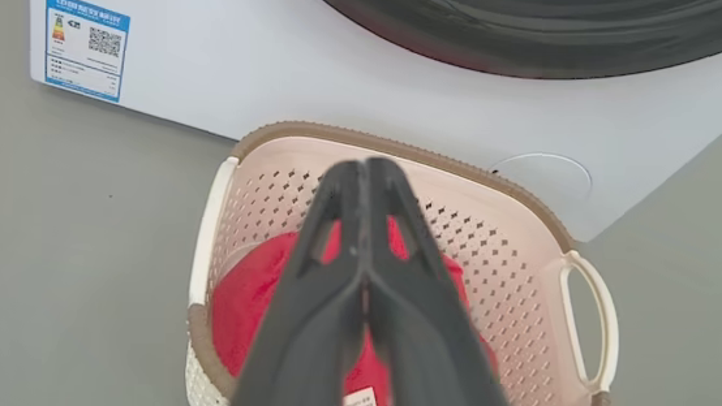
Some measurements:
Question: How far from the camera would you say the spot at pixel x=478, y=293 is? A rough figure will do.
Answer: Approximately 586 millimeters

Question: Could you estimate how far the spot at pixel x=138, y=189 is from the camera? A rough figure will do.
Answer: Approximately 578 millimeters

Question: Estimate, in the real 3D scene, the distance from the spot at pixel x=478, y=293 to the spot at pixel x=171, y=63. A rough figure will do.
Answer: Approximately 340 millimeters

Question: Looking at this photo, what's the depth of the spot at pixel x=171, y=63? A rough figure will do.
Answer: Approximately 541 millimeters

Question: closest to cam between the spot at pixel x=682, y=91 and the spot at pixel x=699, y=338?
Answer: The spot at pixel x=682, y=91

